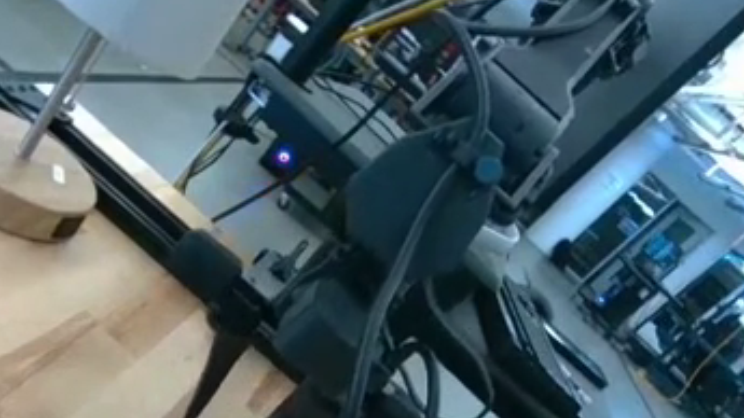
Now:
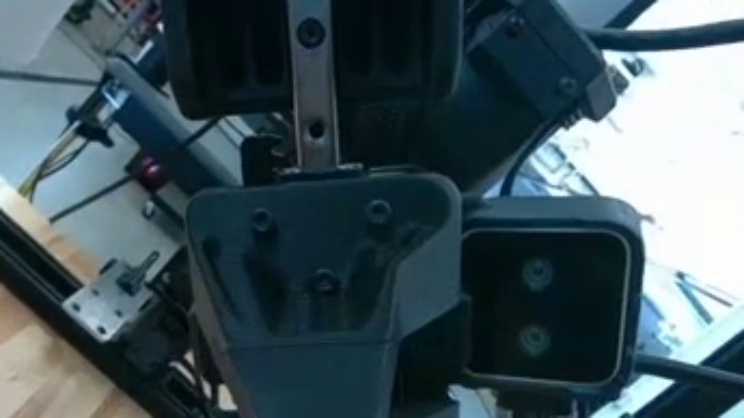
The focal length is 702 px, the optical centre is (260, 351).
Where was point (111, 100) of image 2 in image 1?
[255, 98]
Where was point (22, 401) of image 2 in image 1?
[196, 378]
